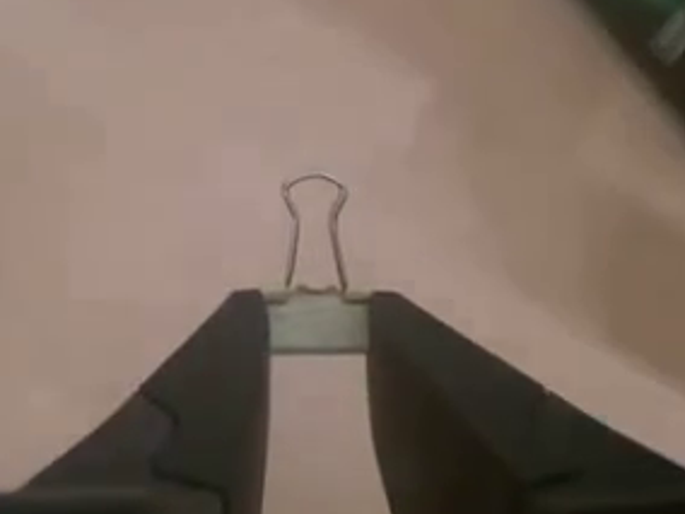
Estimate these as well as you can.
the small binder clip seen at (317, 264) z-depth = 23.2 cm.
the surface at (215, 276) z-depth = 22.6 cm.
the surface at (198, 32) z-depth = 24.3 cm.
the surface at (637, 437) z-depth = 6.6 cm.
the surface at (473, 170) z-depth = 24.7 cm.
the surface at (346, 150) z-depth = 24.2 cm.
